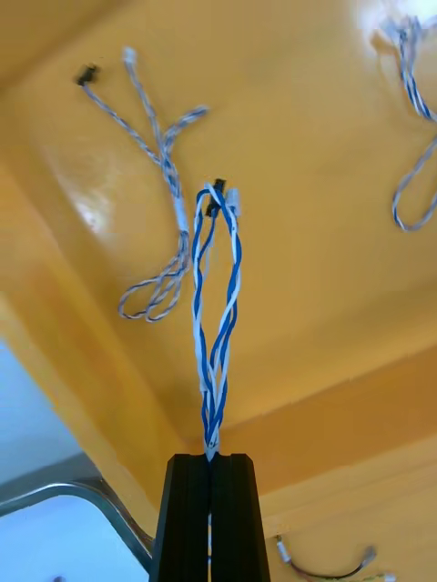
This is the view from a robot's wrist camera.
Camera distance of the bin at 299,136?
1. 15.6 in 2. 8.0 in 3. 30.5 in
2
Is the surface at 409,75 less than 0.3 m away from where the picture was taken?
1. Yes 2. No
1
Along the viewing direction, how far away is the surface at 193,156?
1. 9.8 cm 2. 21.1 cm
2
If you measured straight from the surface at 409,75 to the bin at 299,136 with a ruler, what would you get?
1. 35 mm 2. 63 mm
2
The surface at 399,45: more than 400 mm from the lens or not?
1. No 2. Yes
1
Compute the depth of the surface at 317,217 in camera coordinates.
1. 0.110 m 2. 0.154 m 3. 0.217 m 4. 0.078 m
3
